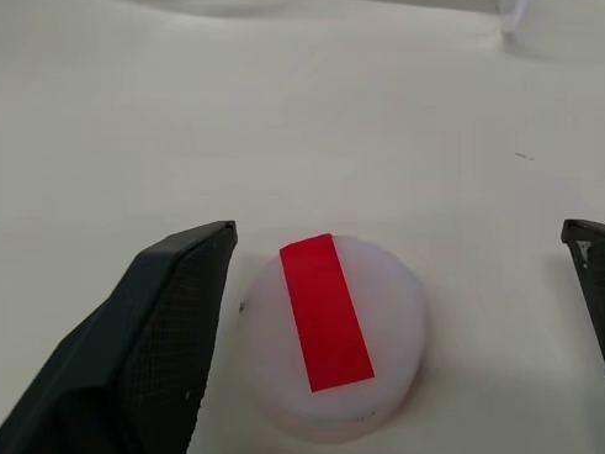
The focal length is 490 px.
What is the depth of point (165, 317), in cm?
6.7
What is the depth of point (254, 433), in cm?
8.6
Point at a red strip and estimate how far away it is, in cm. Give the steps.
Pixel: (328, 326)
Edge pixels: (307, 240), (343, 383)
Size in pixels = √((343 − 307)² + (383 − 240)²) = 147 px
Actual size ≈ 2.9 cm
Depth = focal length × actual size / size in pixels = 490 × 2.9 / 147 = 9.7 cm
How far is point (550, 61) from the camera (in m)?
0.168
